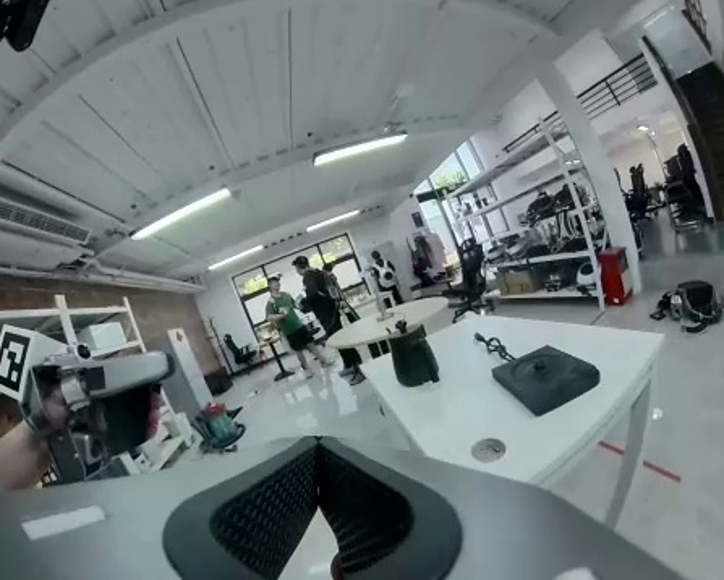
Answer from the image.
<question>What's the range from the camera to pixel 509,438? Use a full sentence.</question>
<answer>The camera is separated from pixel 509,438 by 0.366 m.</answer>
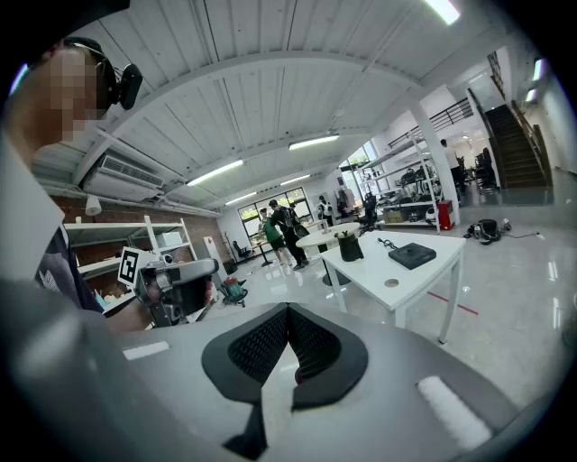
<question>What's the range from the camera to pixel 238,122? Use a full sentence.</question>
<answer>The camera is separated from pixel 238,122 by 1.741 m.</answer>
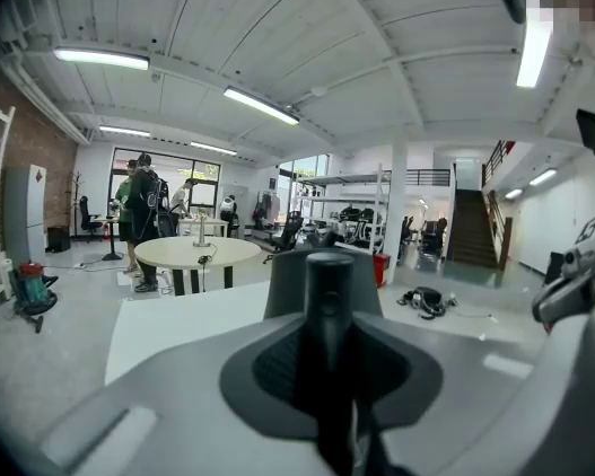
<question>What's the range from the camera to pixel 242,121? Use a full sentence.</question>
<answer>The camera is separated from pixel 242,121 by 3.088 m.</answer>
